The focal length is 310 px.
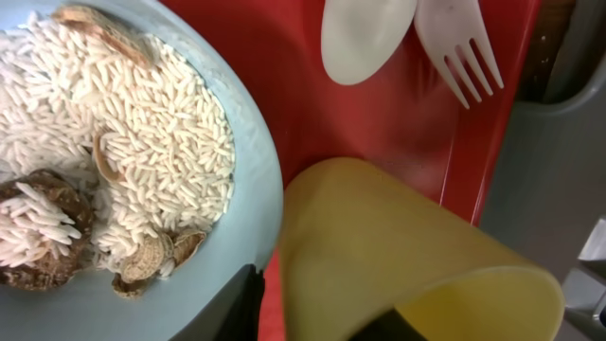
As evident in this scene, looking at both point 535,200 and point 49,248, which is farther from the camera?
point 535,200

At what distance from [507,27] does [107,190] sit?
0.530 ft

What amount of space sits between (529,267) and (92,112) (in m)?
0.13

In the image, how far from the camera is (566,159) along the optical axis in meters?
0.14

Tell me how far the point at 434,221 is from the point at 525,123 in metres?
0.10

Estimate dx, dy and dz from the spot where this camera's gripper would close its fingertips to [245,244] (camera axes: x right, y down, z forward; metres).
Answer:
(-0.019, -0.009, 0.011)

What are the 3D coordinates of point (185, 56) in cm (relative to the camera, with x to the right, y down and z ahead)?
(-3.8, -3.8, 10.0)

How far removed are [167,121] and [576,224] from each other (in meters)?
0.18

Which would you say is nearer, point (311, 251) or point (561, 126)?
point (311, 251)

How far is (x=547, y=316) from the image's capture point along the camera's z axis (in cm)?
8.5

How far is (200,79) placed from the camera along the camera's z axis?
10.5 centimetres

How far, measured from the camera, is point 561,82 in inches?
5.73

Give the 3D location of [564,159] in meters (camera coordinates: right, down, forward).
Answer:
(0.118, -0.005, 0.137)

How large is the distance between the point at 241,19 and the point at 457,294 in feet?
0.40

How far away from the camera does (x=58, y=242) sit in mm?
96

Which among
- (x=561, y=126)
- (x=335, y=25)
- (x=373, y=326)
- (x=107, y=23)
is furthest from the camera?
(x=561, y=126)

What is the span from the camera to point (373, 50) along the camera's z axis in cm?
11.8

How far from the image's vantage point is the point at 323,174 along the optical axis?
0.12 meters

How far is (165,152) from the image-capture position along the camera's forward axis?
0.354ft

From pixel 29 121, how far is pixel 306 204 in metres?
0.09

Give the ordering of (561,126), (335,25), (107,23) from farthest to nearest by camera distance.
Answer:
(561,126) → (335,25) → (107,23)

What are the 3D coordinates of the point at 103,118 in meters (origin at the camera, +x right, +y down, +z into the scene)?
(-0.067, -0.018, 0.102)

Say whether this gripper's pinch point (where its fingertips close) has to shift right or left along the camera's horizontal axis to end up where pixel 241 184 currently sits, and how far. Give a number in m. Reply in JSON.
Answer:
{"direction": "left", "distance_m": 0.022}

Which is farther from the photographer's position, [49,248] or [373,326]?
[49,248]

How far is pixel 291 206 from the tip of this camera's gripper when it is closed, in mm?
31

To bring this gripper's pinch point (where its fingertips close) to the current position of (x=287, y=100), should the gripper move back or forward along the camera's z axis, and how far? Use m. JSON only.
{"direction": "forward", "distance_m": 0.027}

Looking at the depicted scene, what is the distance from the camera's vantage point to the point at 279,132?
127mm
